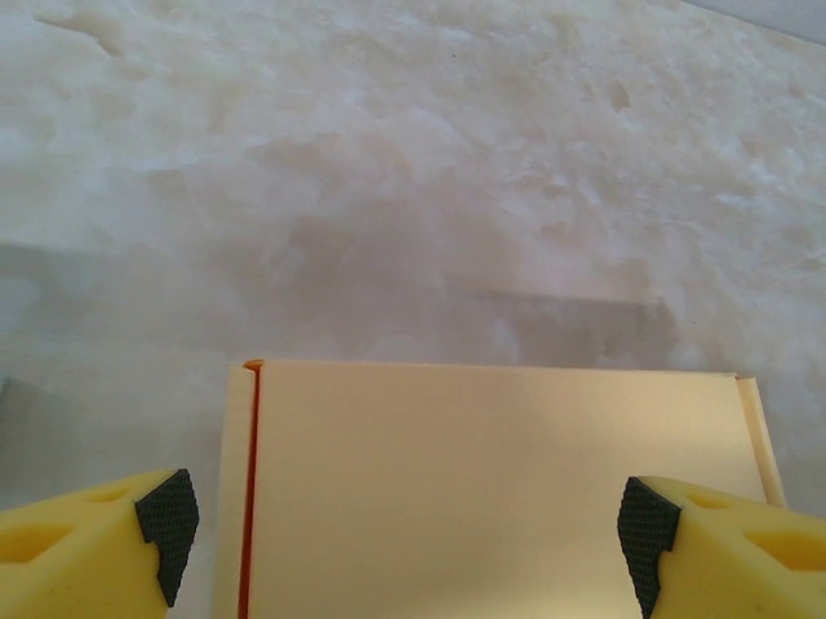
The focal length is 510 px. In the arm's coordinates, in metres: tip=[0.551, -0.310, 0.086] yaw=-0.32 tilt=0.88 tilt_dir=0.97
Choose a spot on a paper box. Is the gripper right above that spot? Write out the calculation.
Paper box: pixel (498, 491)
Going straight down, the gripper lands at: (378, 501)
Gap right in the picture ≈ 0.029 m
Gap up in the picture ≈ 0.002 m
Picture right, in the arm's axes = (cos(yaw), sin(yaw)) = (cos(-0.32), sin(-0.32)) = (0.949, -0.315)
Picture up, in the arm's axes = (-sin(yaw), cos(yaw)) = (0.315, 0.949)
Move = gap right × picture right + gap up × picture up = 0.029 × (0.949, -0.315) + 0.002 × (0.315, 0.949) = (0.028, -0.007) m
Target = tip + move = (0.551, -0.310) + (0.028, -0.007) = (0.579, -0.317) m
Length of the move = √(0.028² + (-0.007)²) = 0.029 m
Lined up (within 0.02 m)? 0.029 ≥ 0.02, so no
